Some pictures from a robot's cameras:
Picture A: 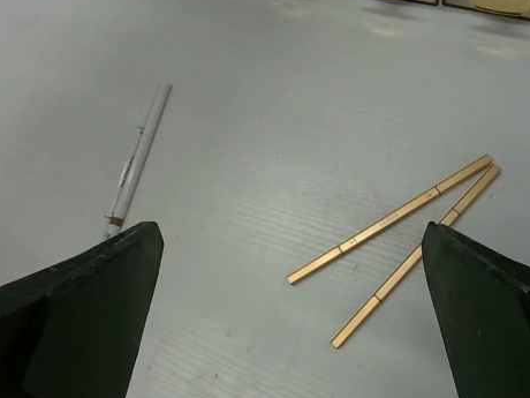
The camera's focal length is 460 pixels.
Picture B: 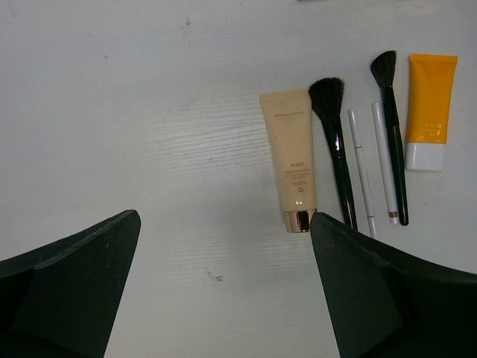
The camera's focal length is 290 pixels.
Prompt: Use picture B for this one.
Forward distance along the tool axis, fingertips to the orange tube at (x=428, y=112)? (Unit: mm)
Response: approximately 152 mm

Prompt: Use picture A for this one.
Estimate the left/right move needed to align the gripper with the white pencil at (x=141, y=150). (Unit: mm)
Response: 116 mm left

